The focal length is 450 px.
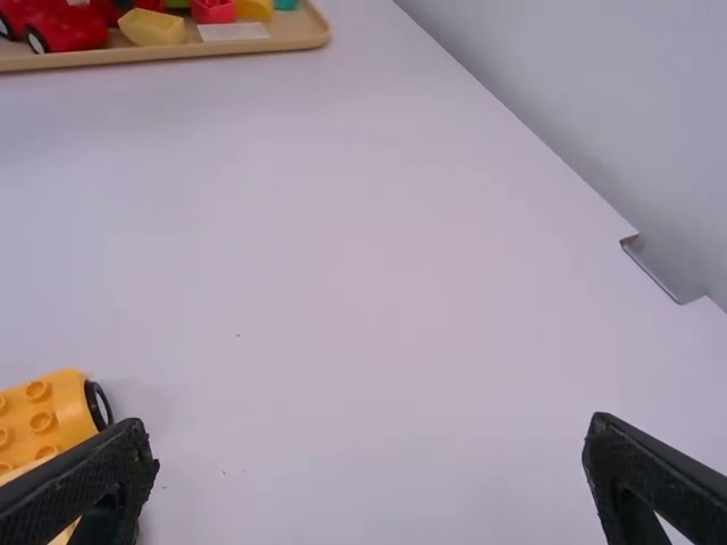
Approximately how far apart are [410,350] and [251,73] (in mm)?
322

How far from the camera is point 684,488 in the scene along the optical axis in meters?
0.07

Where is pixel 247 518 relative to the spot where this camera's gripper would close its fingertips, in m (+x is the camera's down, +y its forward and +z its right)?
(0.073, 0.104, -0.054)

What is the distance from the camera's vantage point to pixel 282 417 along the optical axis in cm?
22.9

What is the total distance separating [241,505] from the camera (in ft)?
0.66

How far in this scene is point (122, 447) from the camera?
8.5cm

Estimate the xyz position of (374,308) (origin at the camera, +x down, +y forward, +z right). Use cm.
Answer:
(1.9, 27.9, 0.6)

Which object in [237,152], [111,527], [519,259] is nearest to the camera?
[111,527]

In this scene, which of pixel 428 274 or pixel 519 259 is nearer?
pixel 428 274

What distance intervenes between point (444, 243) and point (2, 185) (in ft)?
1.00

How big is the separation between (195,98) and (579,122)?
1.154 feet

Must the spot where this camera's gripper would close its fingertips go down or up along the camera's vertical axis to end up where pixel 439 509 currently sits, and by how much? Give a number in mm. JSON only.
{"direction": "down", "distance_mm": 76}

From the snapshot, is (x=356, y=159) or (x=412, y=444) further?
(x=356, y=159)

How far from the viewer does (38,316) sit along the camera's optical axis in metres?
0.24

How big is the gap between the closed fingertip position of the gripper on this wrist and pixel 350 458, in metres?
0.14

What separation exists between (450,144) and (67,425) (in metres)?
0.35

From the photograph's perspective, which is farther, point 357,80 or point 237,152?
point 357,80

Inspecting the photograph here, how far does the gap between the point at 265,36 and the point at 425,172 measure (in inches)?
9.04

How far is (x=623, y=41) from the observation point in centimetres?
36.3

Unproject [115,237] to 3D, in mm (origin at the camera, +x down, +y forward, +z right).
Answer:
(-26, 285, -161)

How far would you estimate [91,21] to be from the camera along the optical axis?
0.39m

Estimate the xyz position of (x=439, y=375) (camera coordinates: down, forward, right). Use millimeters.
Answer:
(56, 256, 43)

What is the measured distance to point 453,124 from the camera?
1.382 feet

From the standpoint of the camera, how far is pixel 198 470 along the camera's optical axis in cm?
20.8

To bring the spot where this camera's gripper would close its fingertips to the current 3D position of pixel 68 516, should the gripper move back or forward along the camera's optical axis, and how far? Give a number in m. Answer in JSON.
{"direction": "back", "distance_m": 0.025}

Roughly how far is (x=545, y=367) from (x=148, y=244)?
261 millimetres

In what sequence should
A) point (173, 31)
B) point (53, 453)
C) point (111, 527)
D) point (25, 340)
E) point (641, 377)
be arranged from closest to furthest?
point (111, 527), point (53, 453), point (25, 340), point (641, 377), point (173, 31)
